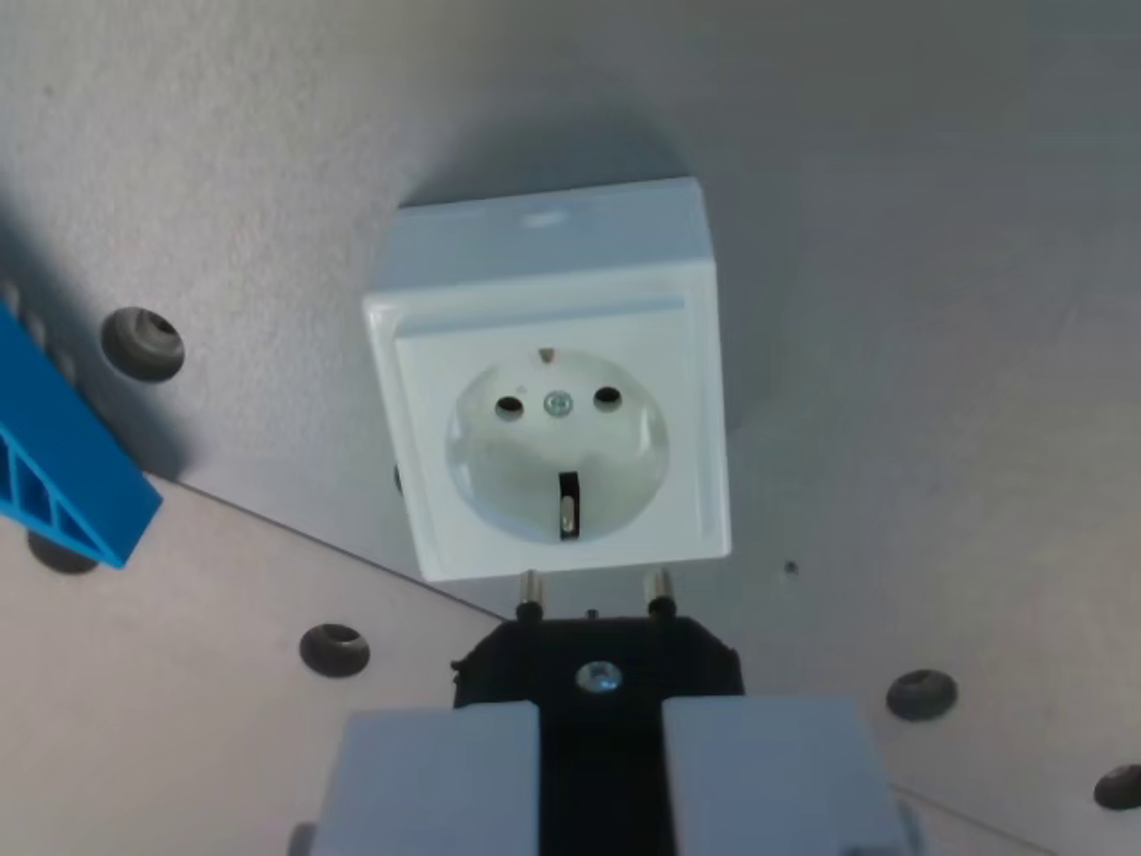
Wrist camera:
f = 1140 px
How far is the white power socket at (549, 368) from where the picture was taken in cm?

20.2 centimeters

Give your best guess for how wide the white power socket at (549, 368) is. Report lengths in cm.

5.7 centimeters

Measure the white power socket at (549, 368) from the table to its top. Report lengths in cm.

5.1 centimeters

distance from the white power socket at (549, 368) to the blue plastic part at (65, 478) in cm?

9.8 centimeters

